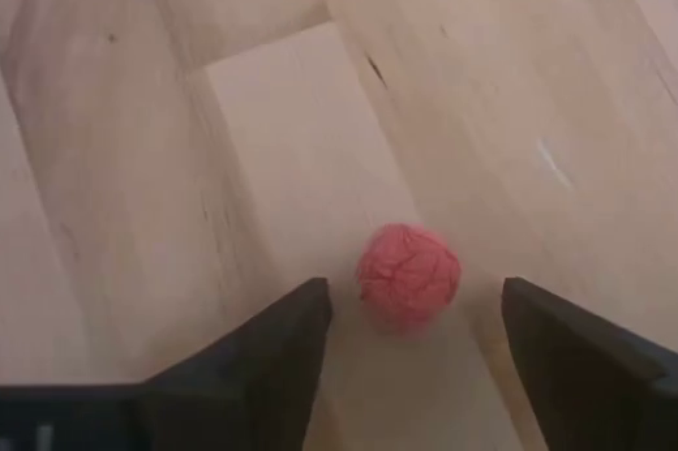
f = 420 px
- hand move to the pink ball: left: 0 cm; up: 1 cm; back: 1 cm
